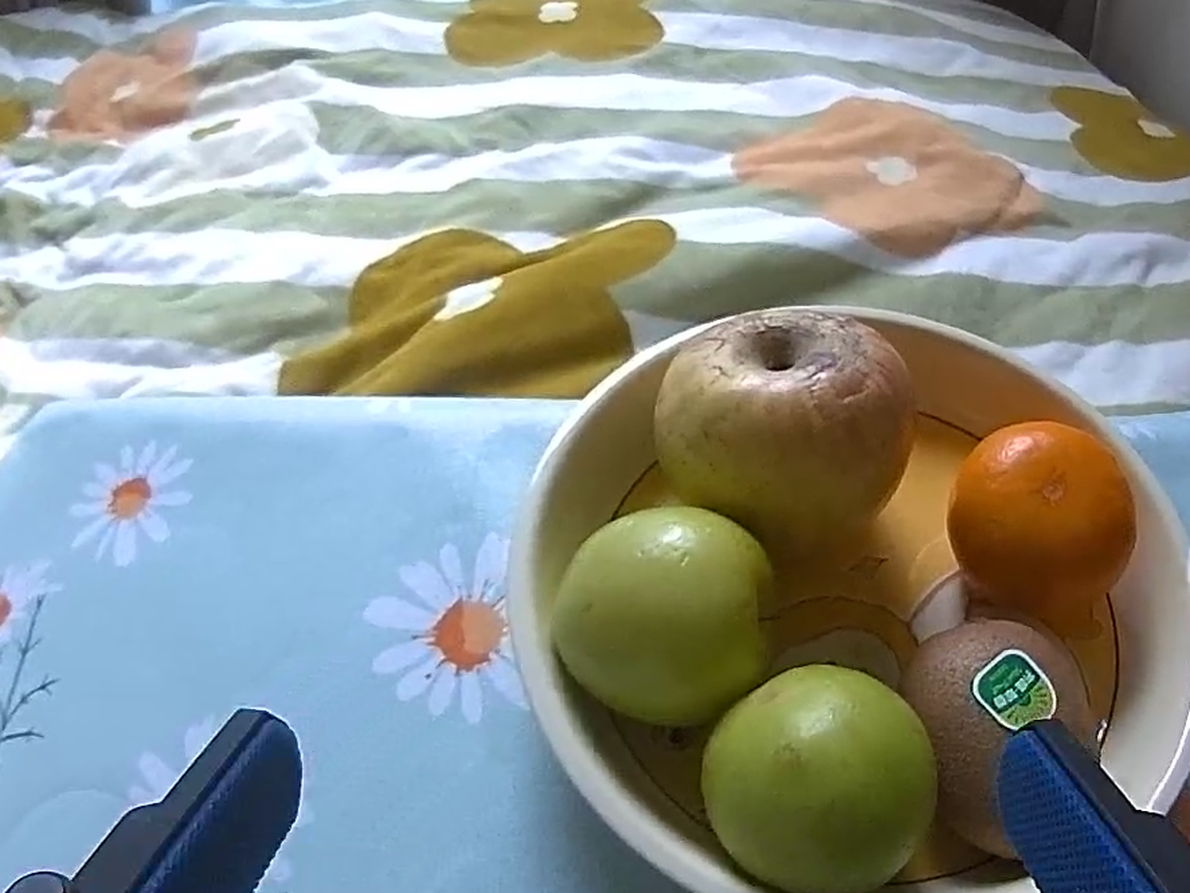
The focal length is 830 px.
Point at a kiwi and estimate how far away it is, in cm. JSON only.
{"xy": [981, 721], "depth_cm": 17.7}
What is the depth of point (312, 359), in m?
0.57
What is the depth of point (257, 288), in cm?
61.5
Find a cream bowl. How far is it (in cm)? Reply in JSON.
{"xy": [552, 521], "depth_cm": 22.4}
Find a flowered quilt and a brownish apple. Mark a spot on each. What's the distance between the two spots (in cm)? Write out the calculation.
Flowered quilt: pixel (443, 198), depth ~ 68.5 cm
Brownish apple: pixel (785, 441), depth ~ 19.9 cm
Gap across the image ~ 32.4 cm
Depth gap = 68.5 - 19.9 = 48.6 cm
Distance = sqrt(gap across the image**2 + depth gap**2) = sqrt(32.4**2 + 48.6**2) = 58.4 cm
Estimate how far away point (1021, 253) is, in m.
0.65
